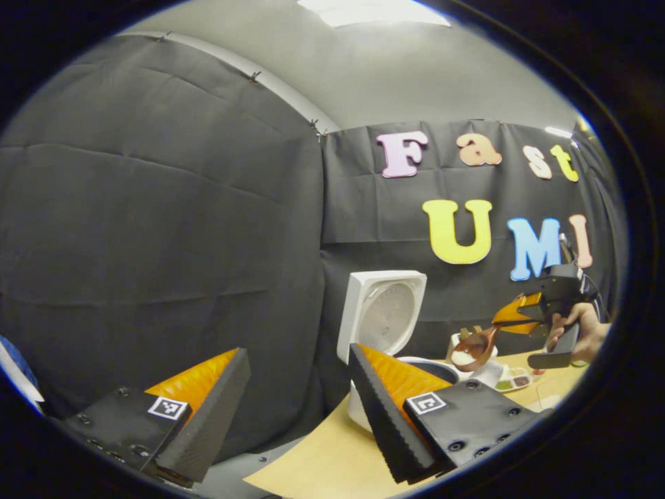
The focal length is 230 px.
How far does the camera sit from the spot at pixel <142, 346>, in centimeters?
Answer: 36.3 centimeters.
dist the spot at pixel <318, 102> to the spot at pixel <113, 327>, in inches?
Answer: 123.9 inches.
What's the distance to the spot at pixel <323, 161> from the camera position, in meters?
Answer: 1.302 meters.
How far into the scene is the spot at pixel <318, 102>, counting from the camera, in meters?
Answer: 2.294 meters.
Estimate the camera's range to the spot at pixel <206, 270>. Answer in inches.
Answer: 23.0 inches.
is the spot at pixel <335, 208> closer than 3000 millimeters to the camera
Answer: Yes.
